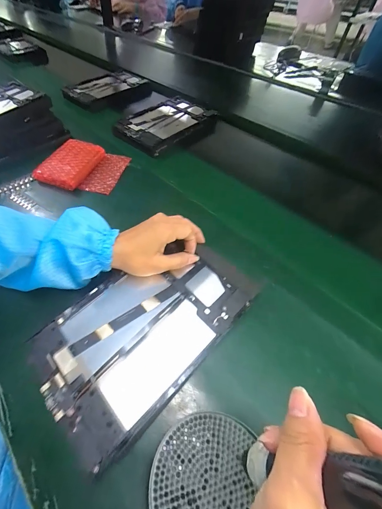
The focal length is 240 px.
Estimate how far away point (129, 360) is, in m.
0.287
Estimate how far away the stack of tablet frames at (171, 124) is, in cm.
62.5
